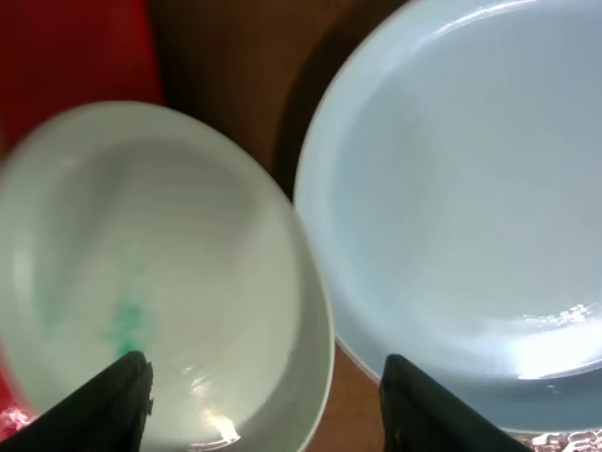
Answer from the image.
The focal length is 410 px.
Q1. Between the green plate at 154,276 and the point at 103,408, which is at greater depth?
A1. The green plate at 154,276.

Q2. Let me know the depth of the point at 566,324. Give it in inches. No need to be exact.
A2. 7 inches.

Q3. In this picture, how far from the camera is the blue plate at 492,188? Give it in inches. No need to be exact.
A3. 7 inches.

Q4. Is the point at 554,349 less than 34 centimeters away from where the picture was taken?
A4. Yes.

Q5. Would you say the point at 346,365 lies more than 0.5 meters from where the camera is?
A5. No.

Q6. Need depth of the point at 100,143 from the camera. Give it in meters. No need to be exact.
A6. 0.19 meters.

